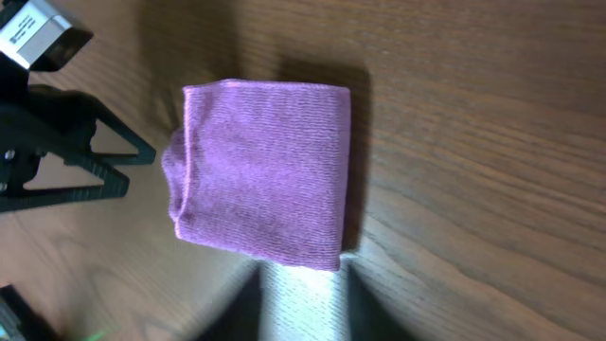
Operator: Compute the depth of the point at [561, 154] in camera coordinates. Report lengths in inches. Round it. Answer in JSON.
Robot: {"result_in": 7}
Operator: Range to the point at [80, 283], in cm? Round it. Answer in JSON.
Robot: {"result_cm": 43}
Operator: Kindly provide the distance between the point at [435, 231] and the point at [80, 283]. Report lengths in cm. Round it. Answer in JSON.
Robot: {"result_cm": 48}
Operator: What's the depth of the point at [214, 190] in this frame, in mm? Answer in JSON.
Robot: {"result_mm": 229}
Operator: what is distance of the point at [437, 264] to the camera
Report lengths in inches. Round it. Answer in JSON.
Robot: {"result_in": 8}
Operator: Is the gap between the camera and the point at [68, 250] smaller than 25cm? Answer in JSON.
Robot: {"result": false}
